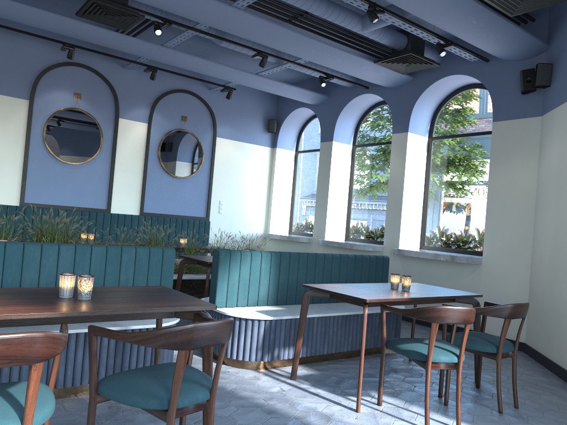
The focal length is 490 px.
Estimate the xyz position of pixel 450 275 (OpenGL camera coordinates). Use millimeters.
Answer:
(2164, -822, -6365)

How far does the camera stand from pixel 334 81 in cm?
784

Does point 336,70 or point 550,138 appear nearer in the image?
point 550,138

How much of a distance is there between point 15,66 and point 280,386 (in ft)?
19.8

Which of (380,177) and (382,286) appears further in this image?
(380,177)

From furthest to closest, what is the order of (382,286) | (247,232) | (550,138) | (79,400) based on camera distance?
(247,232)
(550,138)
(382,286)
(79,400)

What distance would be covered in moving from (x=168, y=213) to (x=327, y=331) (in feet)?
15.7

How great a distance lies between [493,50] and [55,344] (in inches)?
218

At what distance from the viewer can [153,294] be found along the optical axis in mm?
2811

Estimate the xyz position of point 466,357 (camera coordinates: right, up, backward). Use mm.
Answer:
(1880, -1493, -5044)

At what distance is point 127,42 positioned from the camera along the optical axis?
645cm

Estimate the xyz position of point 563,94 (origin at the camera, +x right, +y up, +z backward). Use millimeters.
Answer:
(2877, 1209, -5047)

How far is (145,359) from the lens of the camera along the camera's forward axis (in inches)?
134

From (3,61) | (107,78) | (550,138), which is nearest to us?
(550,138)

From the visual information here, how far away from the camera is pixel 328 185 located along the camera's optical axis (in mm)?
8375

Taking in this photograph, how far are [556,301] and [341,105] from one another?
4683 millimetres

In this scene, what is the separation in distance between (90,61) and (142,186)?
6.80 ft

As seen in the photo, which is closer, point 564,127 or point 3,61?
point 564,127

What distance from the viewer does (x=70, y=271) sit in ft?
11.3

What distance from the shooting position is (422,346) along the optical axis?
3.29 metres

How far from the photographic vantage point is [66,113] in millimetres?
7386

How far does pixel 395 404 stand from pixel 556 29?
4.43 meters

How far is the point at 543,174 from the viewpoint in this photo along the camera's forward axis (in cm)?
541
